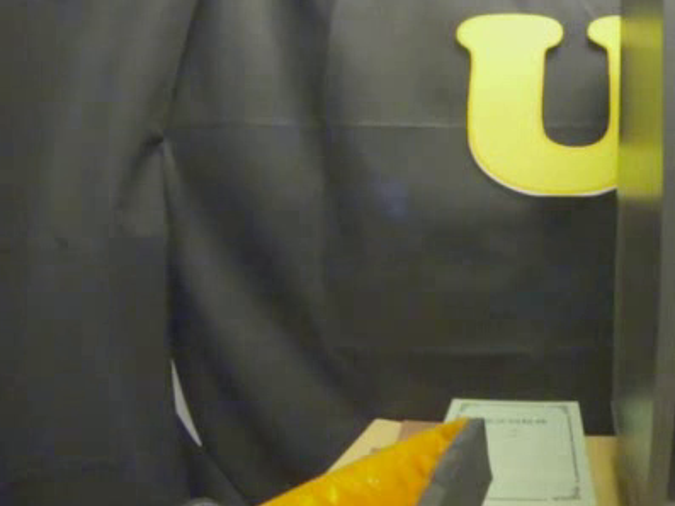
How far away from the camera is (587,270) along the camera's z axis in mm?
753

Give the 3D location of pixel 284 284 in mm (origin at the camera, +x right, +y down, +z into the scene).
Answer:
(-96, 64, 973)

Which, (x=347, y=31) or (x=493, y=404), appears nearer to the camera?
(x=493, y=404)

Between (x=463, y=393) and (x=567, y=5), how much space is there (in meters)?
0.752

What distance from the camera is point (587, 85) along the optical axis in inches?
28.30

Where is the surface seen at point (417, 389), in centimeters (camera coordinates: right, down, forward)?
(11.9, 26.7, 91.8)

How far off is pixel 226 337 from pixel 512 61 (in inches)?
29.91

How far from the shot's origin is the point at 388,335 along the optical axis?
916 millimetres

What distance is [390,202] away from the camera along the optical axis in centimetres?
87.3

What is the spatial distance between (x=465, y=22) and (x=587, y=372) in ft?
2.211

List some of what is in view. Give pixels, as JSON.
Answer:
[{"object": "grey cabinet", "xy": [650, 92]}]

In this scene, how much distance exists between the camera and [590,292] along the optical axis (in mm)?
757

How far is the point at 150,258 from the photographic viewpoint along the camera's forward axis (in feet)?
3.145

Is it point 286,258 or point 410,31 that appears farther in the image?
point 286,258

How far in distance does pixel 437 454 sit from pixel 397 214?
746 millimetres

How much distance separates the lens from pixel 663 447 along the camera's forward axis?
339 mm

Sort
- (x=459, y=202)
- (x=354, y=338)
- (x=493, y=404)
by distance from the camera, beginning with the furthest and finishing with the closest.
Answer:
(x=354, y=338), (x=459, y=202), (x=493, y=404)

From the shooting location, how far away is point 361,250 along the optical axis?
2.973ft
